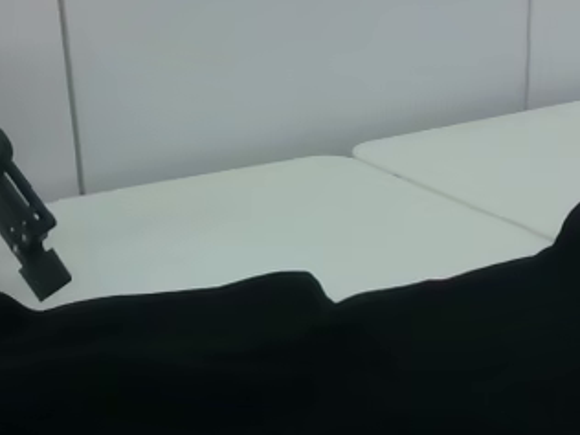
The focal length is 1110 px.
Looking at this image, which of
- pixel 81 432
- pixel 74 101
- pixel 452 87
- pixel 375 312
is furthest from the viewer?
pixel 452 87

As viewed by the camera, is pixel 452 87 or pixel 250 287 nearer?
pixel 250 287

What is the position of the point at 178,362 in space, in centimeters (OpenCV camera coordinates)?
(-4.6, 6.1, 46.0)

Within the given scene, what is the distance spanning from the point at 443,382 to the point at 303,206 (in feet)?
0.89

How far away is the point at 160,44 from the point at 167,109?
0.05 meters

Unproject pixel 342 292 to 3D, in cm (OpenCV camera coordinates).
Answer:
(2.8, 4.0, 58.8)

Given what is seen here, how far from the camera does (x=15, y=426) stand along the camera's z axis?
43.1 cm

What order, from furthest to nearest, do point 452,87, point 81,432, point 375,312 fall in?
1. point 452,87
2. point 375,312
3. point 81,432

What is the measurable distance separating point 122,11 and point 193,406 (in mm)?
413

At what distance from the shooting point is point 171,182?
2.605 ft

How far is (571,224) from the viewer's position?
637 mm

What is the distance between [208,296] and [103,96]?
280 millimetres

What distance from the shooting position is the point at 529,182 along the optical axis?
759 millimetres

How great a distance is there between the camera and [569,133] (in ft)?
2.86

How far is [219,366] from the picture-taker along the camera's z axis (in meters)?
0.47

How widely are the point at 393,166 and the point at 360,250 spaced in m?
0.17

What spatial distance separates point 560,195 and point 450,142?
0.15 meters

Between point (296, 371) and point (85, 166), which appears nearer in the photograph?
point (296, 371)

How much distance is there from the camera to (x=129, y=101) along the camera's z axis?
809mm

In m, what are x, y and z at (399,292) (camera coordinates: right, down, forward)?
(0.056, 0.039, 0.569)

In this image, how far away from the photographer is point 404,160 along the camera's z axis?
0.82 metres

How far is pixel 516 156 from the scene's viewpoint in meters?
0.82
